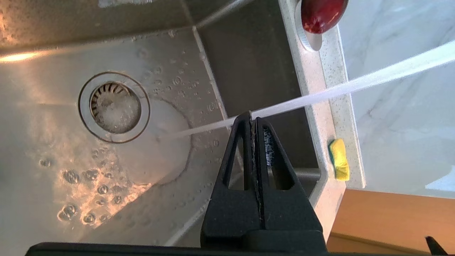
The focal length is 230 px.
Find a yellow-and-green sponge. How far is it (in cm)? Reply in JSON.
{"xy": [338, 158], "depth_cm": 50.9}
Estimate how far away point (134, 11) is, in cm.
31.1
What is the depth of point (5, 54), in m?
0.277
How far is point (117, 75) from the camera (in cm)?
38.6
